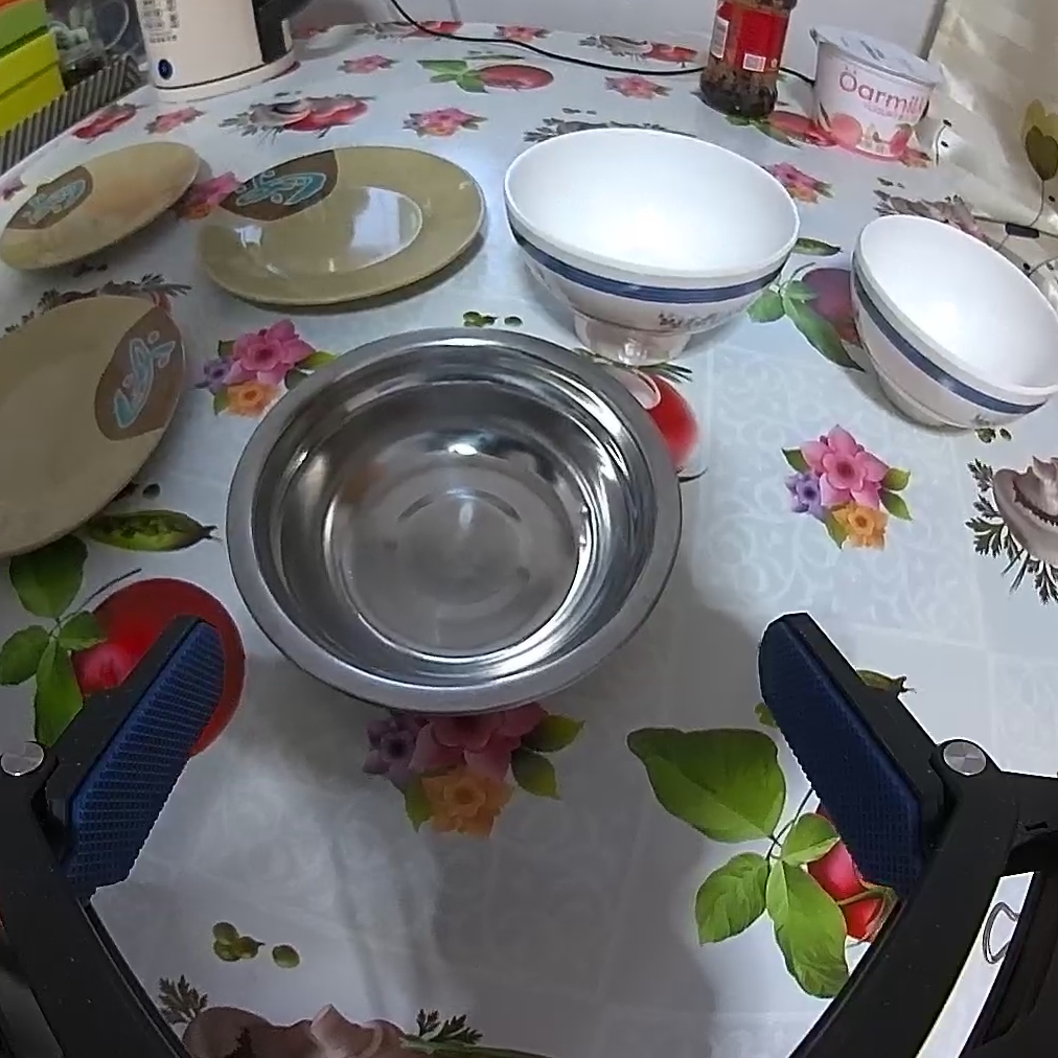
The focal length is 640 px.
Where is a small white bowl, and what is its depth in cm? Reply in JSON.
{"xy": [961, 340], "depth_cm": 24.6}
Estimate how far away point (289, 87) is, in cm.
49.0
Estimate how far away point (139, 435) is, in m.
0.229
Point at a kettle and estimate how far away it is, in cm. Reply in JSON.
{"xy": [212, 4], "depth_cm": 42.8}
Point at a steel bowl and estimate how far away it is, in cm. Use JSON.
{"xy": [456, 514], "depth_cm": 21.7}
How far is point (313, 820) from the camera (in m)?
0.155
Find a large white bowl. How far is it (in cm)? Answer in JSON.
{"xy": [659, 235], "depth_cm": 26.2}
